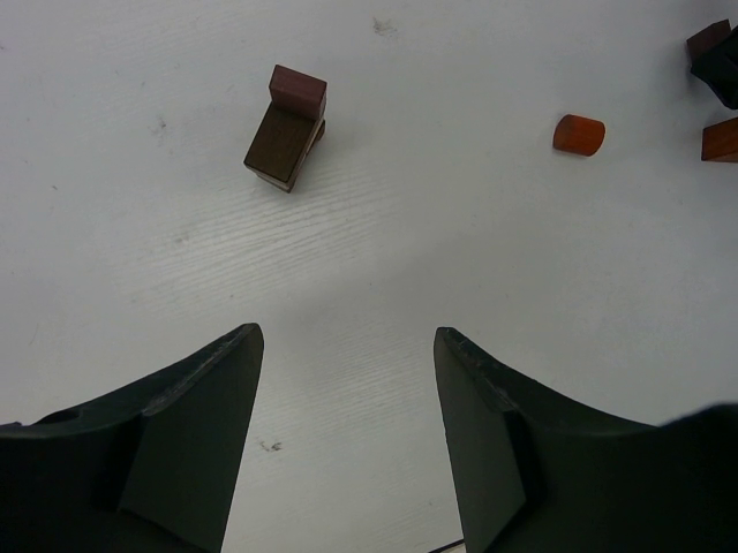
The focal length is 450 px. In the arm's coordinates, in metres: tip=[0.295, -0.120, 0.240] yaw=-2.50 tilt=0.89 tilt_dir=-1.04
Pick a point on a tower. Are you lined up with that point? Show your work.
Tower: at (286, 131)
Going straight down, the gripper lands at: (322, 303)
Error right in the image ≈ -0.026 m
Error up in the image ≈ 0.108 m
Image right, in the arm's axes = (cos(yaw), sin(yaw)) = (cos(-2.50), sin(-2.50)) = (-0.801, -0.598)
Image up, in the arm's axes = (-sin(yaw), cos(yaw)) = (0.598, -0.801)
Move = error right × image right + error up × image up = -0.026 × (-0.801, -0.598) + 0.108 × (0.598, -0.801) = (0.085, -0.071) m
Goal = tip + move = (0.295, -0.120) + (0.085, -0.071) = (0.380, -0.191) m
Distance to move = √(0.085² + (-0.071)²) = 0.111 m
Lined up (within 0.02 m)? 0.111 ≥ 0.02, so no
